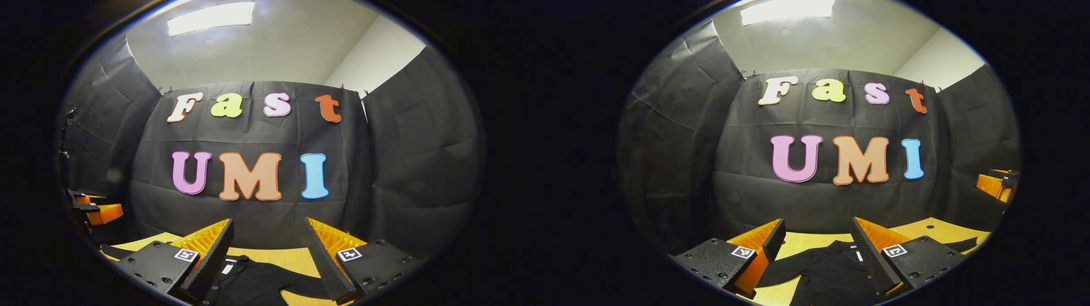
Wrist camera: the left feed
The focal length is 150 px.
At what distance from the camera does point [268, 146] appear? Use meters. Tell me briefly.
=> Point [268, 146] appears at a camera distance of 0.845 m.
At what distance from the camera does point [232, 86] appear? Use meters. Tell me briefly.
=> Point [232, 86] appears at a camera distance of 1.024 m.
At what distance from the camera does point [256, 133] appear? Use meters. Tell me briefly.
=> Point [256, 133] appears at a camera distance of 0.876 m.
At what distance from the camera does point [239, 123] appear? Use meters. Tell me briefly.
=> Point [239, 123] appears at a camera distance of 0.905 m.
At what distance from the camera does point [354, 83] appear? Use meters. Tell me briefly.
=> Point [354, 83] appears at a camera distance of 1.368 m.
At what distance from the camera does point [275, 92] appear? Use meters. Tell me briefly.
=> Point [275, 92] appears at a camera distance of 1.019 m.
